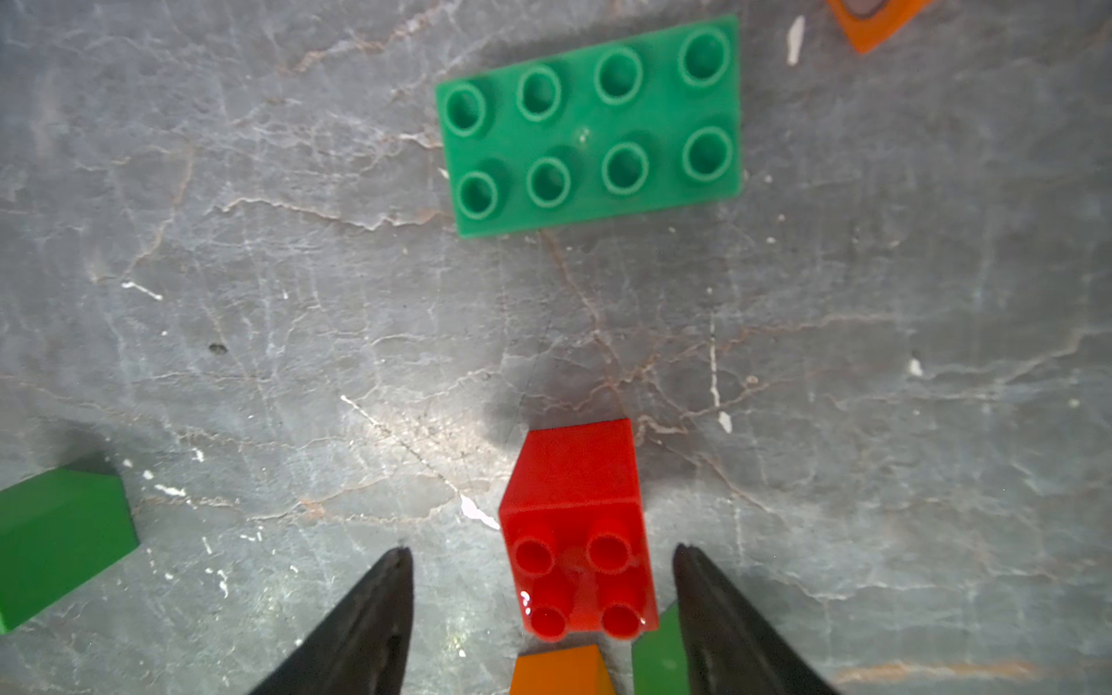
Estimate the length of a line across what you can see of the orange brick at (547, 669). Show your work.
True span ≈ 3.3 cm
Opposite edges: (514, 669), (607, 669)
Apparent span = 607 - 514 = 93 px
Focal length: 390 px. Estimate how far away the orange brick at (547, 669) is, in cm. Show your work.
Distance = focal length · true span / apparent span = 390 · 3.3 / 93 = 13.8 cm
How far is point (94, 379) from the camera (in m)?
0.15
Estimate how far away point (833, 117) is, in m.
0.09
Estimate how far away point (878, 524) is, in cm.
11.4
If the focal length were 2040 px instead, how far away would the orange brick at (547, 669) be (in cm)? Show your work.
Distance = focal length · true span / apparent span = 2040 · 3.3 / 93 = 72.4 cm
